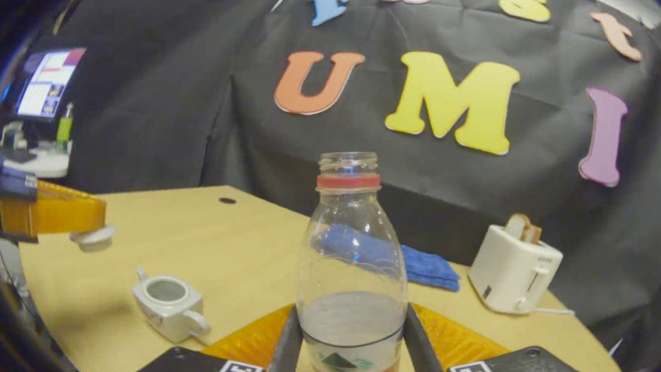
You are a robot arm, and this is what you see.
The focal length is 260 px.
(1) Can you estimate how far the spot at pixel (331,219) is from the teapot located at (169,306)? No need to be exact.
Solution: ~21 cm
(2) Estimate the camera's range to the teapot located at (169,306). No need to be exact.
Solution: ~18 cm
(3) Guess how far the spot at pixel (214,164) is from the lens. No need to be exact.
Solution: ~109 cm
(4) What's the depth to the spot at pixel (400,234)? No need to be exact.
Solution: ~71 cm
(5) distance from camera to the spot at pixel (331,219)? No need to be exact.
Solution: ~12 cm
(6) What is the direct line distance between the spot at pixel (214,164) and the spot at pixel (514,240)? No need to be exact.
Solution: ~117 cm
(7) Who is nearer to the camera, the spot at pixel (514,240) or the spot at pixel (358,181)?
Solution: the spot at pixel (358,181)
